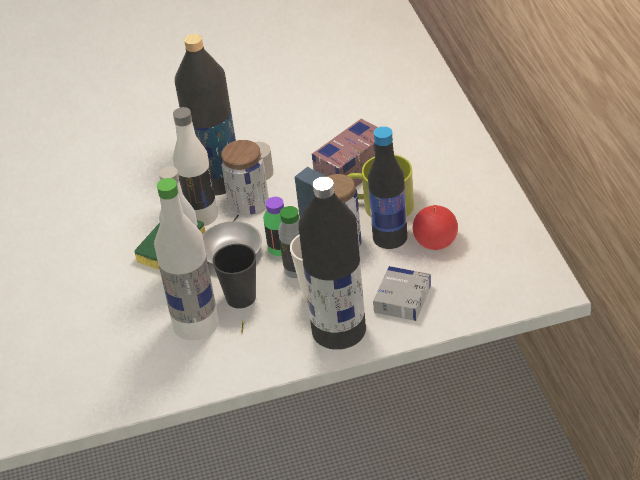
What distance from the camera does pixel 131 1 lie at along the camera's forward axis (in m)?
3.013

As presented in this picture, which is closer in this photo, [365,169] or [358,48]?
[365,169]

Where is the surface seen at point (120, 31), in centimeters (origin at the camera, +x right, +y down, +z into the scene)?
(-41.9, -43.8, 293.2)

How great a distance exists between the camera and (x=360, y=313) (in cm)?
219.6

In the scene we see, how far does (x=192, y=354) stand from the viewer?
223.9 centimetres

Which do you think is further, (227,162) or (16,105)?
(16,105)

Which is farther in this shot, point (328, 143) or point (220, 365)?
point (328, 143)

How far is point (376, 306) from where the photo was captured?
88.98 inches

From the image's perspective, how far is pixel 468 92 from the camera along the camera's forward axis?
119.55 inches

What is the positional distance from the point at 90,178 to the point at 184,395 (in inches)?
22.94

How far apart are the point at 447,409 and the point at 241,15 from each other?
3.126ft

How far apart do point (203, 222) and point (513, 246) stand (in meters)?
0.536

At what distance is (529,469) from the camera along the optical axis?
9.485ft

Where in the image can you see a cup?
(236, 274)

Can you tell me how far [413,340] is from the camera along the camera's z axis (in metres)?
2.221

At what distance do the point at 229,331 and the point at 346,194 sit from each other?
0.965ft

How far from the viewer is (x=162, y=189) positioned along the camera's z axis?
207.7 cm

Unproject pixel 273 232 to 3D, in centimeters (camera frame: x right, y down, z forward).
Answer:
(-7.8, -1.3, 235.3)
